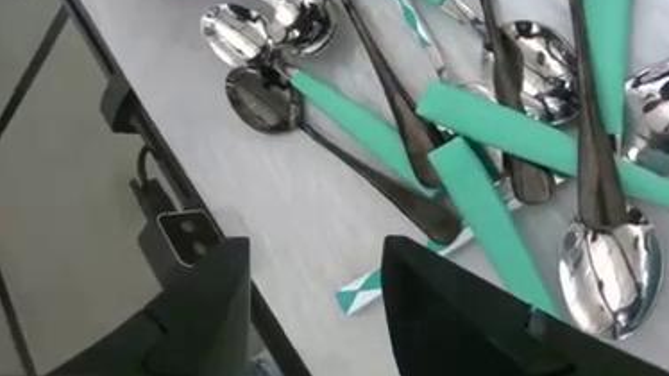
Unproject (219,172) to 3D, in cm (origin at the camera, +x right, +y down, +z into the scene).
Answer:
(-7.9, -1.0, 38.8)

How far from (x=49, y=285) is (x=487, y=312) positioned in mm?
2131

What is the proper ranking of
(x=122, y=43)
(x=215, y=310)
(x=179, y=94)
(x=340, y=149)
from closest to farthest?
(x=215, y=310) < (x=340, y=149) < (x=179, y=94) < (x=122, y=43)

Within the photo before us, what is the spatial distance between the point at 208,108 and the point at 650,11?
0.847ft

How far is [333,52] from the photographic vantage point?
34.2cm

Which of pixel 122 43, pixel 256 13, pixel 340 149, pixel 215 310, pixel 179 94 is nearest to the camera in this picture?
pixel 215 310

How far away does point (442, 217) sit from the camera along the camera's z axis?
11.63 inches

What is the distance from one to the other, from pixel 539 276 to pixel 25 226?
6.992 ft

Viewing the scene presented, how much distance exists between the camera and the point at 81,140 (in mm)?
1827

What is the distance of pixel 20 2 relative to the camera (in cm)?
205.9

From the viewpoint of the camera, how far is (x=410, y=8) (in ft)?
1.018

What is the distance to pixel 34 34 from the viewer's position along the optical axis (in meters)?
2.002

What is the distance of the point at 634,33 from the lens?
26.5 cm

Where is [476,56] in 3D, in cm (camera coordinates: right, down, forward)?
(7.0, -6.6, 29.7)

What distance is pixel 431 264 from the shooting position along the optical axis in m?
0.094

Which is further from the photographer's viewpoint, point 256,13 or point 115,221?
point 115,221

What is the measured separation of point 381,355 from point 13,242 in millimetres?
2132

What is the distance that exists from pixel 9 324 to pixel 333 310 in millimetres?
2161

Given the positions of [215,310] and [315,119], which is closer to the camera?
[215,310]

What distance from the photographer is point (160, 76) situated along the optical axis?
419 millimetres

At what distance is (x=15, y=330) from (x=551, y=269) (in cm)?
223.7

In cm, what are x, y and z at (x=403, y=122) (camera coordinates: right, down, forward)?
(3.4, -3.4, 30.6)
